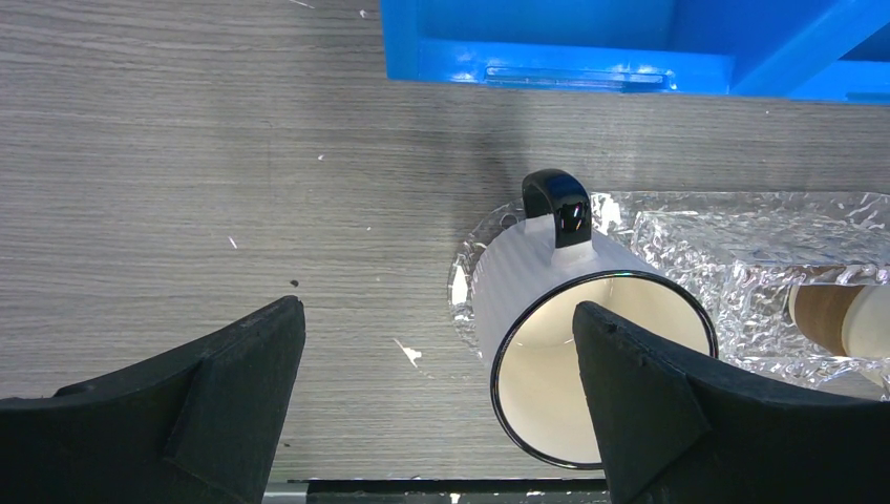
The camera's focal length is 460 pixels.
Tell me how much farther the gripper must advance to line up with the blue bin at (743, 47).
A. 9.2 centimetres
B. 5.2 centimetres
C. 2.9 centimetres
A
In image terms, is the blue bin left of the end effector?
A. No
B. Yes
A
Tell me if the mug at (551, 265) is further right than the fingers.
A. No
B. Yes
B
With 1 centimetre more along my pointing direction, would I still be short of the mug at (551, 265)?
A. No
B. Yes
B
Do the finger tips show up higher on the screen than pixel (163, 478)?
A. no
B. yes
B
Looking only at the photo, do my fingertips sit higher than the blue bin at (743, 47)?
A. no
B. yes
A
